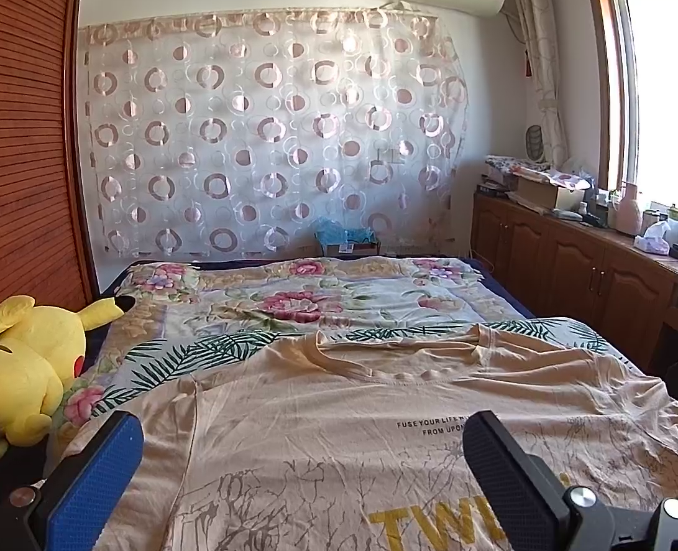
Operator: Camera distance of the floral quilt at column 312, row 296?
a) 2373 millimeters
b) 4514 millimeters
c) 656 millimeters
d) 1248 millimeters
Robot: d
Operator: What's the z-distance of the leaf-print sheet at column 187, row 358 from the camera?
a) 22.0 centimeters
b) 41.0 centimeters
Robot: b
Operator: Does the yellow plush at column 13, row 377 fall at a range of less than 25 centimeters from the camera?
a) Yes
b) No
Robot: b
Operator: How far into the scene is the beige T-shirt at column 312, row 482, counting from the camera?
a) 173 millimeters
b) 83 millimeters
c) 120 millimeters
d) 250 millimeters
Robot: d
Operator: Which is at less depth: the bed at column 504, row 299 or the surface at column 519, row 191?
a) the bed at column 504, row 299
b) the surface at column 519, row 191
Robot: a
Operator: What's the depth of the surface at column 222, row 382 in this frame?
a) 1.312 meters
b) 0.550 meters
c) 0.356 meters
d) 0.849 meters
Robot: c
